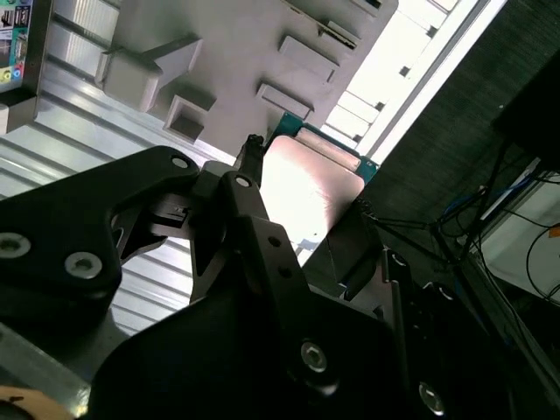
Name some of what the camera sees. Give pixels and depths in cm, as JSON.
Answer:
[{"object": "cpu", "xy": [308, 179], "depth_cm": 14.2}]

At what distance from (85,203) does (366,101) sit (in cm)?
32.8

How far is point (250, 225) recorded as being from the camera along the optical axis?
8.7 cm

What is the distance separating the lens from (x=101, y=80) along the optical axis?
308mm

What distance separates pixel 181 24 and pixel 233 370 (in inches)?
13.14

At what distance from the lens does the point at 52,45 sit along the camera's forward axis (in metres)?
0.336

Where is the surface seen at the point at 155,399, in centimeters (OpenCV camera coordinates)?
(-1.8, 2.9, 5.1)

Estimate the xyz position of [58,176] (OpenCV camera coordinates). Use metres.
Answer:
(-0.265, -0.039, 0.414)

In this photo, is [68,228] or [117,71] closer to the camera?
[68,228]

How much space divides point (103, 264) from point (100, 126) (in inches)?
14.53

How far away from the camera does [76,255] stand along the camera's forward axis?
63mm

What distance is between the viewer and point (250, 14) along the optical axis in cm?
31.0

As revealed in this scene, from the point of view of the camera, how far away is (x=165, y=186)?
9.4 cm

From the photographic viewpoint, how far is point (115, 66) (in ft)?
0.672

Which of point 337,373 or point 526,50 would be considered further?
point 526,50

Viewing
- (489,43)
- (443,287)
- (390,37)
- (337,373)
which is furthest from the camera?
(489,43)

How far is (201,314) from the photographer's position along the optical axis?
0.068m

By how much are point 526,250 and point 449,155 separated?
1.560 ft
